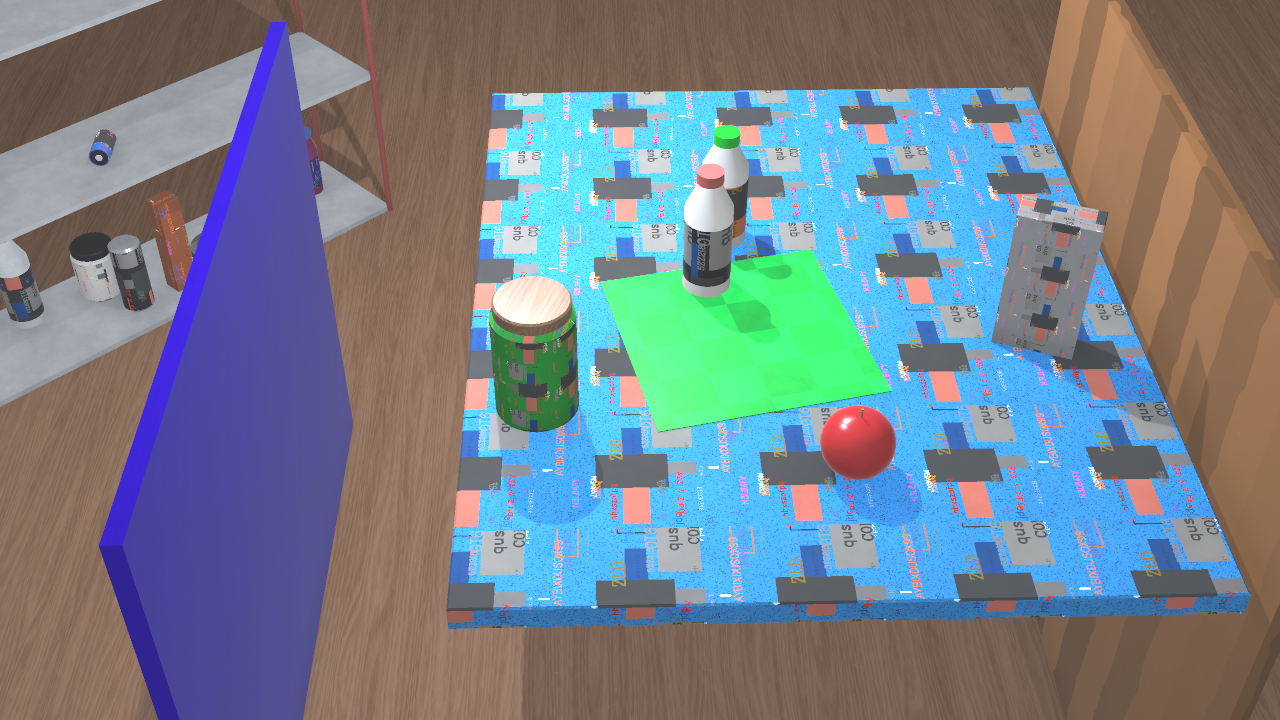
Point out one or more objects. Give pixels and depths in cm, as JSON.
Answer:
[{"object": "jar", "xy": [534, 354], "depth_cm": 145.2}, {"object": "bottle", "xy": [708, 234], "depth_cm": 163.8}]

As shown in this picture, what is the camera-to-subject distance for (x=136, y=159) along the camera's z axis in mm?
2489

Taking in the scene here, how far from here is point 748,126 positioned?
77.60 inches

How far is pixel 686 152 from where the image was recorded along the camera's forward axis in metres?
1.923

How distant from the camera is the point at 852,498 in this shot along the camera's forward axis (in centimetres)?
145.9

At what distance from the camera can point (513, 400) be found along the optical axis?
1499mm

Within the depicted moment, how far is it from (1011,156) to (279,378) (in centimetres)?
97.3

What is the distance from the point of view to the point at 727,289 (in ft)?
5.596

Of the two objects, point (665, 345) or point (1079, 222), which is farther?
point (665, 345)

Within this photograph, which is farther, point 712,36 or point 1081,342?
point 712,36

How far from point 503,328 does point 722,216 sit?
0.312 metres

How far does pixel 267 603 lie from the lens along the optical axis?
1.807 meters

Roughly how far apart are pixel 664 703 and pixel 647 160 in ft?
2.385

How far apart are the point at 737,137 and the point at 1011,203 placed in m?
0.383

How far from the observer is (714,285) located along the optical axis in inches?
66.35

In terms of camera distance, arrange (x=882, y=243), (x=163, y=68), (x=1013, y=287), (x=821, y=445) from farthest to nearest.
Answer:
(x=163, y=68) → (x=882, y=243) → (x=1013, y=287) → (x=821, y=445)

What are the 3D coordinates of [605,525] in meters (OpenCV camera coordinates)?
(-0.033, 0.158, 1.431)

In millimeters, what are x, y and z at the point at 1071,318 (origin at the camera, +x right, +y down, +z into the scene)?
(455, -44, 1583)
